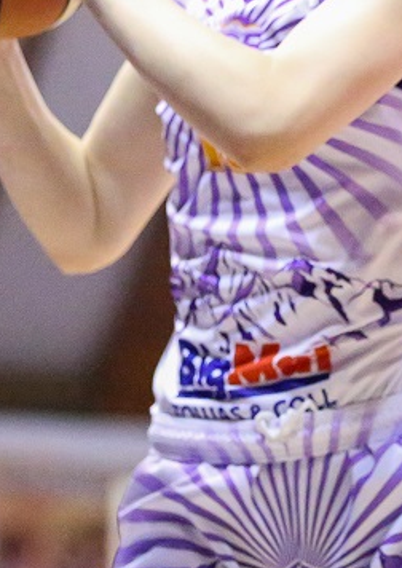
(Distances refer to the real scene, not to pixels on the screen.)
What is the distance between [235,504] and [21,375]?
65.9 ft

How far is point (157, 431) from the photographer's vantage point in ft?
19.4

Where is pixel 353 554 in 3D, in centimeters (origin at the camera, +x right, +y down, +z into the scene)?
(21, 38, 561)

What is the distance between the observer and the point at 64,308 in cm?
2515

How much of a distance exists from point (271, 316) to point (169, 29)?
56 cm

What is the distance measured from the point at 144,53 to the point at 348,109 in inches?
11.5

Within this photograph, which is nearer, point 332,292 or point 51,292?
point 332,292

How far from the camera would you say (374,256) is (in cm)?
565

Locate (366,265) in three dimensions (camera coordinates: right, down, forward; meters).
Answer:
(0.23, -0.03, 5.63)

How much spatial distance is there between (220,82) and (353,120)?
0.36m

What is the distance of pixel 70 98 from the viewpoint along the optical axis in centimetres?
2350

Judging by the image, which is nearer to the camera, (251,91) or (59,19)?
(251,91)

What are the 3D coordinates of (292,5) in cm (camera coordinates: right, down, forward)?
(13, -41, 581)

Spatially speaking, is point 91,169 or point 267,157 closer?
point 267,157

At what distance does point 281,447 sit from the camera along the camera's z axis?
561 centimetres

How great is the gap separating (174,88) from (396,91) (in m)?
0.57

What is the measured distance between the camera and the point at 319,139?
5315 millimetres

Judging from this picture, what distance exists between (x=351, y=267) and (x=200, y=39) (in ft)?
1.70

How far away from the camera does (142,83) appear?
650 centimetres

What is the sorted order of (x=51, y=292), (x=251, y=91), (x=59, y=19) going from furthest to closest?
1. (x=51, y=292)
2. (x=59, y=19)
3. (x=251, y=91)

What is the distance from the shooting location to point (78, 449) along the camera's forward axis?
19.9 meters

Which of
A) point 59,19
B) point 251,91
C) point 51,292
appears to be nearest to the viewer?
point 251,91

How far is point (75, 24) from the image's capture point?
22581mm
